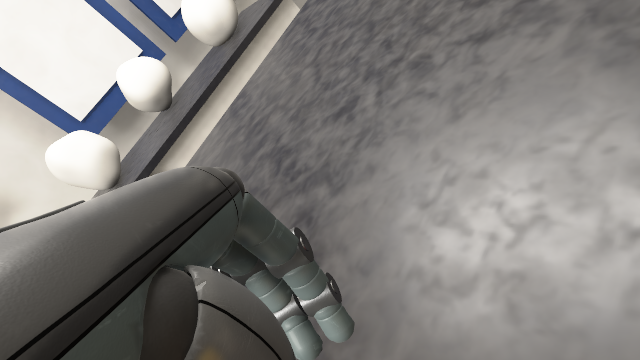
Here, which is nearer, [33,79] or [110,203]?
[110,203]

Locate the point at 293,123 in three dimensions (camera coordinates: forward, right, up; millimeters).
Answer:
(803, -55, 118)

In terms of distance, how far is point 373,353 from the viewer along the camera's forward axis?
364mm

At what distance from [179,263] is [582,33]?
503 millimetres

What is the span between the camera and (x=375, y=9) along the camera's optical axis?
2.881ft

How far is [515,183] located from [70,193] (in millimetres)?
3681

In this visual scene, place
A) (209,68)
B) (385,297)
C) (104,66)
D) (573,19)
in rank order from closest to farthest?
(385,297), (573,19), (209,68), (104,66)

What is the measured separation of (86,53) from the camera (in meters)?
2.937

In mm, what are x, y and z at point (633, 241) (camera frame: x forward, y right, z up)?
(279, 228, -45)

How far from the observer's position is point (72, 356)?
5.9cm

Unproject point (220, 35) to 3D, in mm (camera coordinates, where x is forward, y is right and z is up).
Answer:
(2290, -593, 861)

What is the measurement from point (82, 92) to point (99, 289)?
11.298ft

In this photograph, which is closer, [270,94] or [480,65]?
[480,65]

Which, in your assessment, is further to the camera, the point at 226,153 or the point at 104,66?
the point at 104,66

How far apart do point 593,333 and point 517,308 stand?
5.2 centimetres

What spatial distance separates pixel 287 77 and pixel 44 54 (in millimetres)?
2689

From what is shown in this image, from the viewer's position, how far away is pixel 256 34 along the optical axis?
211.7 cm

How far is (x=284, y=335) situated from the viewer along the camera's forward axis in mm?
102

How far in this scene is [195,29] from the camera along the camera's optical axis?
2266 mm

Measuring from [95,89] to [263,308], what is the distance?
344.7 cm

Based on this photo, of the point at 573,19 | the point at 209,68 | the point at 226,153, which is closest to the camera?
the point at 573,19

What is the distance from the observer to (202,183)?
0.390ft

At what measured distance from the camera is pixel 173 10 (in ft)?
10.817
